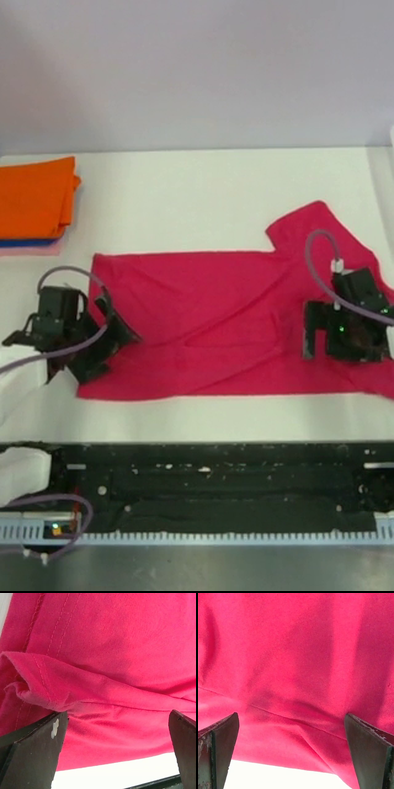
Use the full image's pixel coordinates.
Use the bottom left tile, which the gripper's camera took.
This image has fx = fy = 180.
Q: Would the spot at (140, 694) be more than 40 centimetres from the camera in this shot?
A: No.
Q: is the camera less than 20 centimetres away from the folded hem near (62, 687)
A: Yes.
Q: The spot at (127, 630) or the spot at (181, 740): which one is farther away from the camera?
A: The spot at (127, 630).
